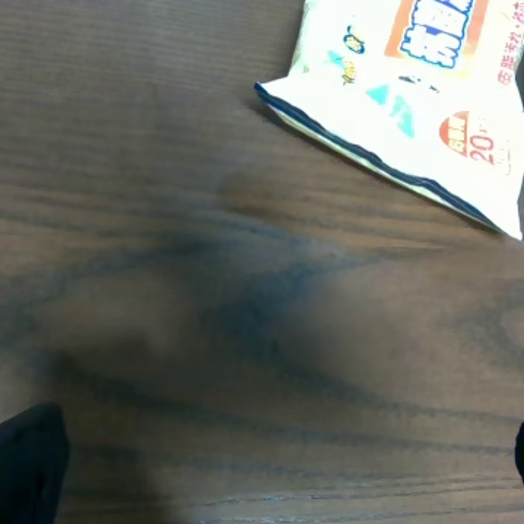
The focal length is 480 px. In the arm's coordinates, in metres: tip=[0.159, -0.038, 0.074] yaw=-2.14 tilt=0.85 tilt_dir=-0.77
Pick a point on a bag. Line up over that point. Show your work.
Bag: pixel (403, 88)
Spot straight below the gripper: (234, 438)
Offset right in the image ≈ 0.064 m
Offset up in the image ≈ 0.145 m
Image right, in the arm's axes = (cos(yaw), sin(yaw)) = (cos(-2.14), sin(-2.14)) = (-0.539, -0.842)
Image up, in the arm's axes = (-sin(yaw), cos(yaw)) = (0.842, -0.539)
Move = offset right · image right + offset up · image up = 0.064 · (-0.539, -0.842) + 0.145 · (0.842, -0.539) = (0.088, -0.132) m
New position = tip + move = (0.159, -0.038) + (0.088, -0.132) = (0.247, -0.170) m
Distance to move = √(0.088² + (-0.132)²) = 0.159 m
Lined up to begin with (within 0.02 m)? 0.159 ≥ 0.02, so no
